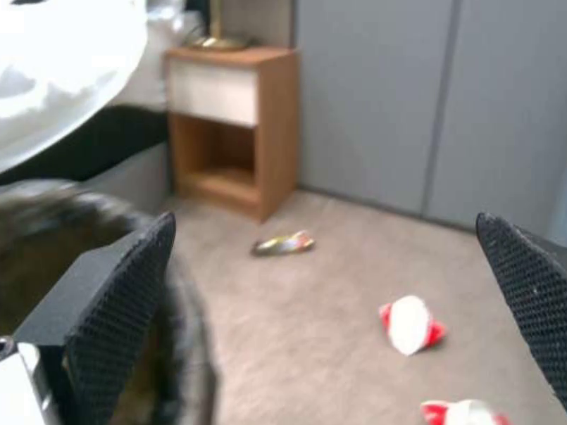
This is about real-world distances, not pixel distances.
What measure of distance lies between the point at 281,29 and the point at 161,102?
1.624 ft

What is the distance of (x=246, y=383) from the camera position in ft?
2.473

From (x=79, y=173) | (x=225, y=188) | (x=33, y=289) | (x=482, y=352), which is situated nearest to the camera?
(x=33, y=289)

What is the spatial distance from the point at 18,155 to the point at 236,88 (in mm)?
590

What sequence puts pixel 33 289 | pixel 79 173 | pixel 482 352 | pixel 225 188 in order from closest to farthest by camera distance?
pixel 33 289
pixel 482 352
pixel 79 173
pixel 225 188

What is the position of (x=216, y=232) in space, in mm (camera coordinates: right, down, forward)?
(-235, 53, 1221)

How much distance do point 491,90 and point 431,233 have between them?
397 mm

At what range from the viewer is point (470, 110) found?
1095 millimetres

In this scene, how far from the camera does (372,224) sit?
1.258 meters

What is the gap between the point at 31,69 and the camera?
2.713 feet

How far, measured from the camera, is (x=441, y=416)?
2.128ft

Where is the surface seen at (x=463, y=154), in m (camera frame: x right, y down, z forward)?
(0.614, -0.149, 1.148)

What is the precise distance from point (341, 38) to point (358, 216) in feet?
1.615

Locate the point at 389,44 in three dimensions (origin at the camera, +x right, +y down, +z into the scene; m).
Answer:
(0.360, -0.427, 1.155)

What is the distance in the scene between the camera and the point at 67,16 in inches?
35.59

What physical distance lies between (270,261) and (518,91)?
2.803 feet

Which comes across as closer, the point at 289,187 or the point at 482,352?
the point at 482,352

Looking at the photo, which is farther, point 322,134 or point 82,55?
point 322,134

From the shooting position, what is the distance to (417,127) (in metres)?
1.198

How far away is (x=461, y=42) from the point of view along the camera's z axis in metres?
1.048

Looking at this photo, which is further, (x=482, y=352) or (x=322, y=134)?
(x=322, y=134)

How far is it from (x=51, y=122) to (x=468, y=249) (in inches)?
49.33

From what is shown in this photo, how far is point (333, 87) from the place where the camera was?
4.270 ft
